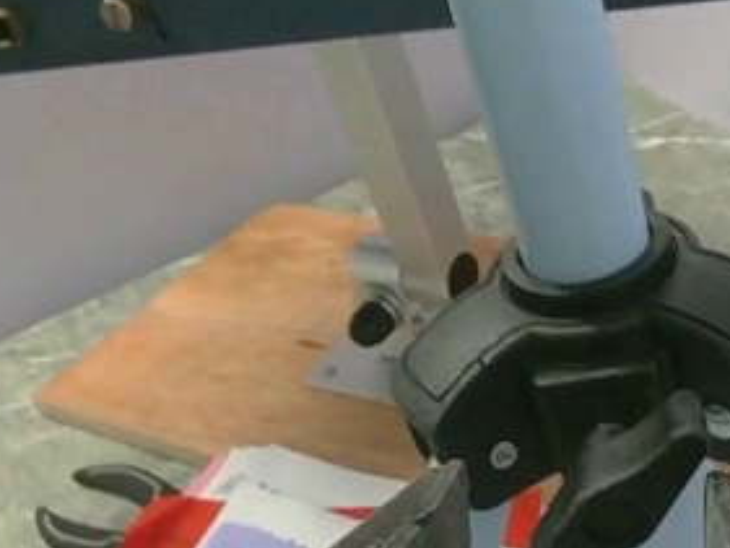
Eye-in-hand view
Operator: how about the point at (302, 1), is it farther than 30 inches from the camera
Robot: No.
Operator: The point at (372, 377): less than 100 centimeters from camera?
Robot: Yes.
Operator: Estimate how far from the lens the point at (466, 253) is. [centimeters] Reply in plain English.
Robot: Measured from the camera, the point at (466, 253) is 59.6 centimeters away.
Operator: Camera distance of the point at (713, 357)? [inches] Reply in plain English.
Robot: The distance between the lens and the point at (713, 357) is 5.8 inches.
